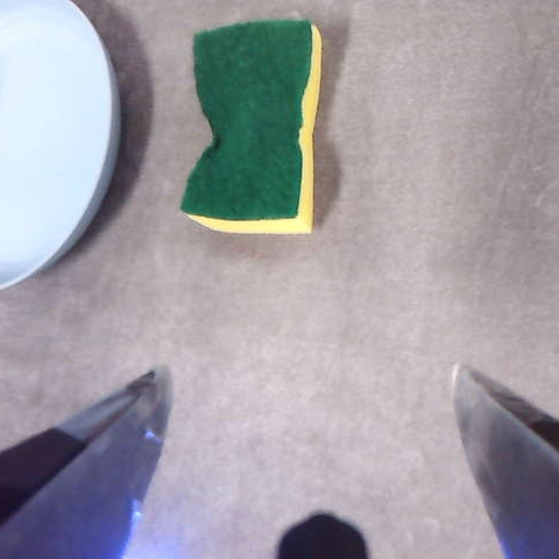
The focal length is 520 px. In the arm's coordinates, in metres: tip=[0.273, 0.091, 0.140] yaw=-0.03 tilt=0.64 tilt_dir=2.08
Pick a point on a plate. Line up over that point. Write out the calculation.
Plate: at (27, 122)
Spot straight below the gripper: (409, 375)
Offset right in the image ≈ -0.251 m
Offset up in the image ≈ 0.165 m
Image right, in the arm's axes = (cos(yaw), sin(yaw)) = (cos(-0.03), sin(-0.03)) = (1.000, -0.030)
Image up, in the arm's axes = (-sin(yaw), cos(yaw)) = (0.030, 1.000)
Move = offset right × image right + offset up × image up = -0.251 × (1.000, -0.030) + 0.165 × (0.030, 1.000) = (-0.246, 0.173) m
Target = tip + move = (0.273, 0.091) + (-0.246, 0.173) = (0.027, 0.264) m
Distance to move = √((-0.246)² + 0.173²) = 0.301 m
Lined up before the move (within 0.02 m)? 0.301 ≥ 0.02, so no
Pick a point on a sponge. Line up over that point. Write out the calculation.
Sponge: at (256, 69)
Spot straight below the gripper: (409, 375)
Offset right in the image ≈ -0.063 m
Offset up in the image ≈ 0.147 m
Image right, in the arm's axes = (cos(yaw), sin(yaw)) = (cos(-0.03), sin(-0.03)) = (1.000, -0.030)
Image up, in the arm's axes = (-sin(yaw), cos(yaw)) = (0.030, 1.000)
Move = offset right × image right + offset up × image up = -0.063 × (1.000, -0.030) + 0.147 × (0.030, 1.000) = (-0.059, 0.149) m
Target = tip + move = (0.273, 0.091) + (-0.059, 0.149) = (0.214, 0.240) m
Distance to move = √((-0.059)² + 0.149²) = 0.160 m
Lined up before the move (within 0.02 m)? 0.160 ≥ 0.02, so no
